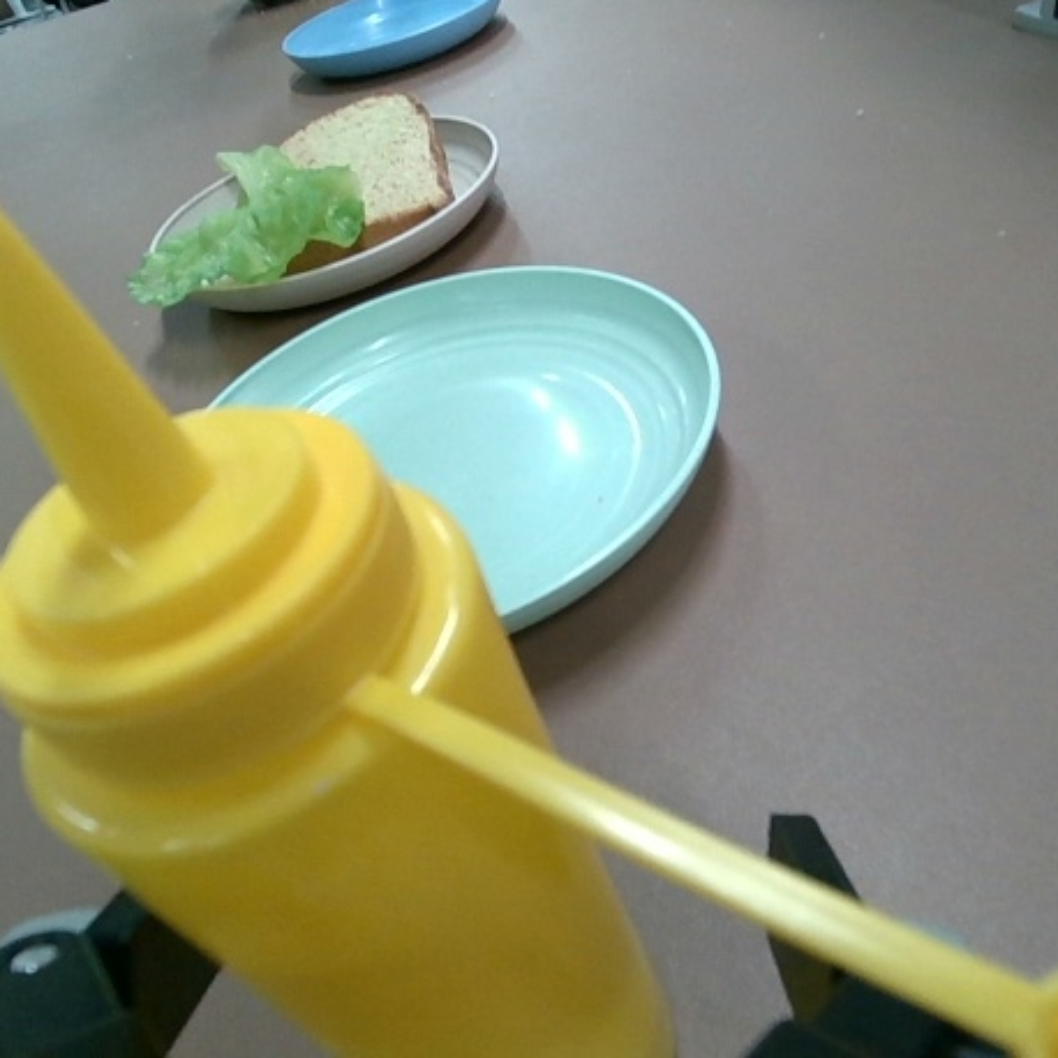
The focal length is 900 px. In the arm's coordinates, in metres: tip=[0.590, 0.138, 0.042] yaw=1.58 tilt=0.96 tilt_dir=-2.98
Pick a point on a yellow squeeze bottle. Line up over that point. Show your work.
Yellow squeeze bottle: at (227, 571)
Spot straight below the gripper: (574, 936)
Offset right in the image ~ 0.006 m (measured in the arm's xy plane; from this camera angle, the point appears left of the landing spot)
Offset up in the image ~ -0.031 m (measured in the arm's xy plane; from this camera angle, the point appears above the landing spot)
Image right, in the arm's axes = (cos(yaw), sin(yaw)) = (cos(1.58), sin(1.58)) = (-0.009, 1.000)
Image up, in the arm's axes = (-sin(yaw), cos(yaw)) = (-1.000, -0.009)
Move = offset right * image right + offset up * image up = 0.006 * (-0.009, 1.000) + (-0.031) * (-1.000, -0.009) = (0.031, 0.006) m
Goal = tip + move = (0.590, 0.138) + (0.031, 0.006) = (0.621, 0.144) m
Distance to move = sqrt(0.031**2 + 0.006**2) = 0.032 m
Lined up to begin with (within 0.02 m)? 0.032 >= 0.02, so no
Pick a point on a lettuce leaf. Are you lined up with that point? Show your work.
Lettuce leaf: at (248, 243)
Spot straight below the gripper: (574, 936)
Offset right in the image ~ -0.146 m
Offset up in the image ~ 0.323 m
Image right, in the arm's axes = (cos(yaw), sin(yaw)) = (cos(1.58), sin(1.58)) = (-0.009, 1.000)
Image up, in the arm's axes = (-sin(yaw), cos(yaw)) = (-1.000, -0.009)
Move = offset right * image right + offset up * image up = -0.146 * (-0.009, 1.000) + 0.323 * (-1.000, -0.009) = (-0.322, -0.149) m
Goal = tip + move = (0.590, 0.138) + (-0.322, -0.149) = (0.268, -0.011) m
Distance to move = sqrt((-0.322)**2 + (-0.149)**2) = 0.355 m
Lined up (within 0.02 m)? 0.355 >= 0.02, so no
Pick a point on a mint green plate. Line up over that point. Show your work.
Mint green plate: at (546, 398)
Spot straight below the gripper: (574, 936)
Offset right in the image ~ -0.006 m
Offset up in the image ~ 0.195 m
Image right, in the arm's axes = (cos(yaw), sin(yaw)) = (cos(1.58), sin(1.58)) = (-0.009, 1.000)
Image up, in the arm's axes = (-sin(yaw), cos(yaw)) = (-1.000, -0.009)
Move = offset right * image right + offset up * image up = -0.006 * (-0.009, 1.000) + 0.195 * (-1.000, -0.009) = (-0.195, -0.008) m
Goal = tip + move = (0.590, 0.138) + (-0.195, -0.008) = (0.395, 0.130) m
Distance to move = sqrt((-0.195)**2 + (-0.008)**2) = 0.195 m
Lined up to begin with (within 0.02 m)? 0.195 >= 0.02, so no
